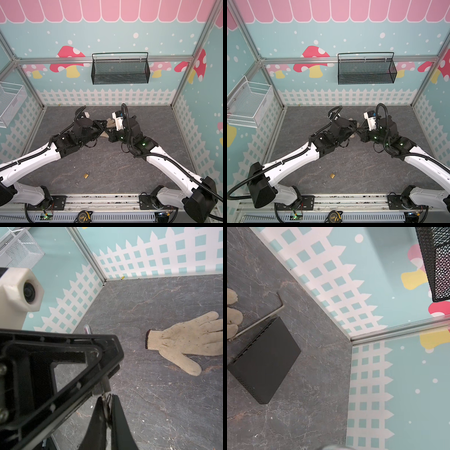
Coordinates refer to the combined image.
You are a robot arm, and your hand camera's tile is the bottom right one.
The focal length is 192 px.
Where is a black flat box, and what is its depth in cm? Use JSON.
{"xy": [265, 362], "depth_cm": 39.3}
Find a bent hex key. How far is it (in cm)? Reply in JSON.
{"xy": [262, 320], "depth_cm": 42.6}
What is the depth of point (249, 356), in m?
0.366
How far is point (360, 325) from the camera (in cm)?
79.6
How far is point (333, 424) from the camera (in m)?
0.623
